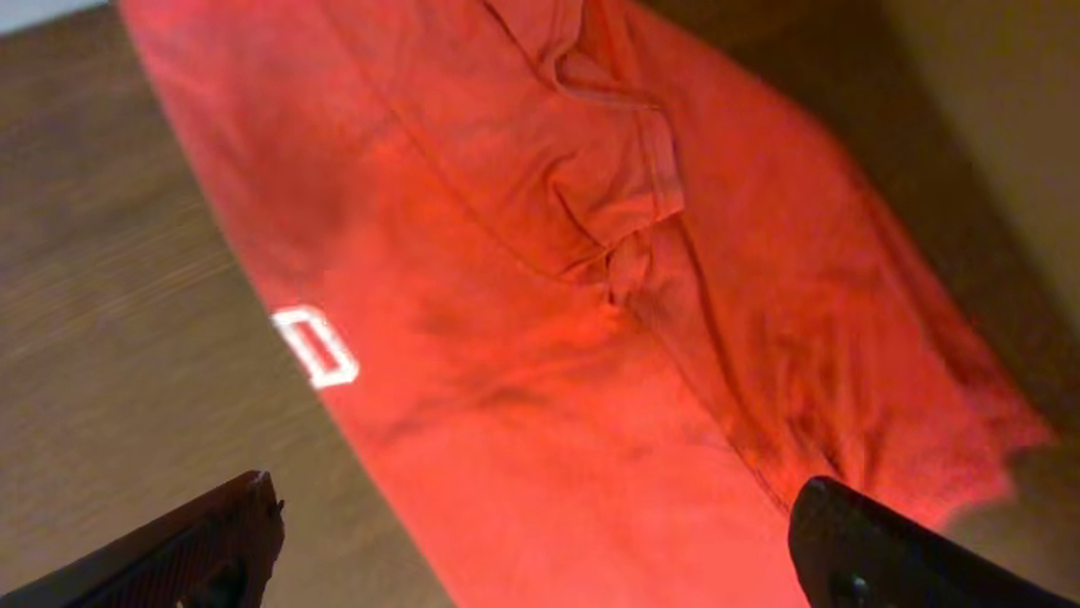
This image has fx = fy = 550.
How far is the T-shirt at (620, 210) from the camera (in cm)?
28.6
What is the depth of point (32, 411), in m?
0.23
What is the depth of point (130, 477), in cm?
23.3
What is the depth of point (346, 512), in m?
0.24
